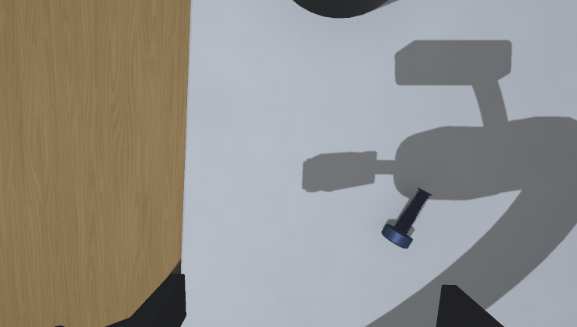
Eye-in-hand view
Taking 500 mm as the threshold, is the bolt at column 406, row 221 beyond it from the camera?
=> No
Pick the farther one: point column 265, row 126 or point column 124, row 53.
=> Point column 124, row 53
How much farther from the camera is point column 80, row 288 than point column 308, row 247?
=> Roughly 915 mm
Please give distance of the bolt at column 406, row 221 from point column 157, row 243.
=> Roughly 1140 mm
how far away is point column 203, row 3 from the camera in this shot
=> Roughly 214 mm
